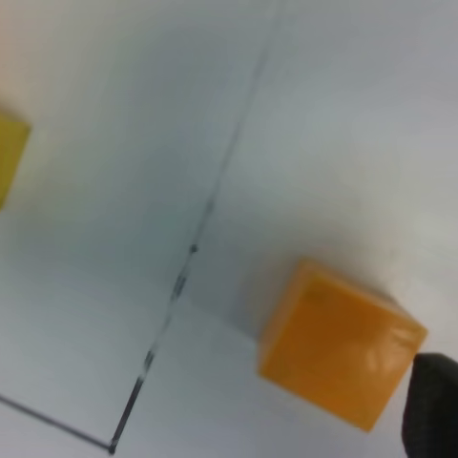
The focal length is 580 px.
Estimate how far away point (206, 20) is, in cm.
22.9
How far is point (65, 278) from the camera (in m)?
0.256
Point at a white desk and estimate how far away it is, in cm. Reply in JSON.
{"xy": [367, 115], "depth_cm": 22.3}
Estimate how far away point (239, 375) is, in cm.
24.6
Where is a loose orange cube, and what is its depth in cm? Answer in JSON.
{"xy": [338, 344], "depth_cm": 19.7}
